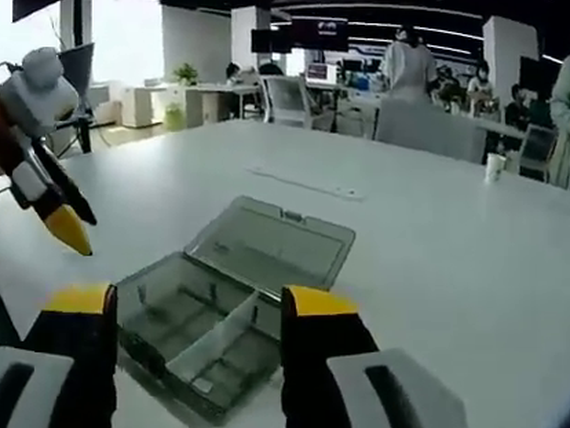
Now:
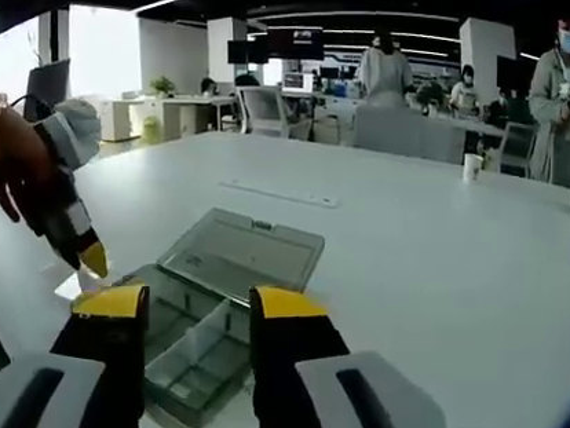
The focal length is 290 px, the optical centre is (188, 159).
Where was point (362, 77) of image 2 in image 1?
[386, 71]
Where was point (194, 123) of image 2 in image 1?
[217, 111]
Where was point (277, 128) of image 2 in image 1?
[300, 119]
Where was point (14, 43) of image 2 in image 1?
[36, 28]
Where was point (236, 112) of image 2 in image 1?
[258, 101]
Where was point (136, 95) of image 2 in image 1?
[159, 82]
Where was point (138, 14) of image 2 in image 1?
[161, 1]
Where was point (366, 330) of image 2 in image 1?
[391, 328]
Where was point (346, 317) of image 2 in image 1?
[371, 313]
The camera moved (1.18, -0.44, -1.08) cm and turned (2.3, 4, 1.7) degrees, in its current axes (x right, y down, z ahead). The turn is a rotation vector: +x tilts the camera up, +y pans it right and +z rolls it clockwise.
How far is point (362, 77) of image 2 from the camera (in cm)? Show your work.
In image 1: (386, 71)
Lens distortion: too large to triangulate
Depth by eye ≈ 204.2 cm
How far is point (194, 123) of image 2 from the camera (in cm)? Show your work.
In image 1: (217, 111)
Lens distortion: small
Without the rotation = (217, 111) rotated by (-2.3, -4, -1.7) degrees = (195, 123)
Shift in x = 195 − 194 = 1 px, too small to triangulate
Depth by eye ≈ 451.5 cm
